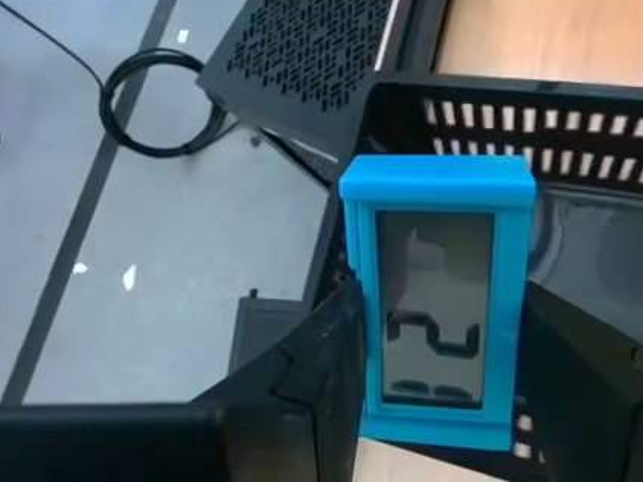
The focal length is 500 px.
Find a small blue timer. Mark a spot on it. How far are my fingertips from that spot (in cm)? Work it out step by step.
Where the fingertips would meet: at (437, 299), depth ≈ 11.0 cm
Small blue timer: at (436, 208), depth ≈ 8.8 cm
Ahead = object depth − fingertip depth = 8.8 − 11.0 = -2.2 cm
Right of the fingertips ≈ -0.2 cm
Down from the fingertips ≈ -2.0 cm
Total distance = √(ahead² + right² + down²) = √((-2.2)² + (-0.2)² + (-2.0)²) = 3.0 cm
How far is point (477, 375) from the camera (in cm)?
9.8
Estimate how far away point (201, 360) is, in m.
1.124
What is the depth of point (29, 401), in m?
1.224
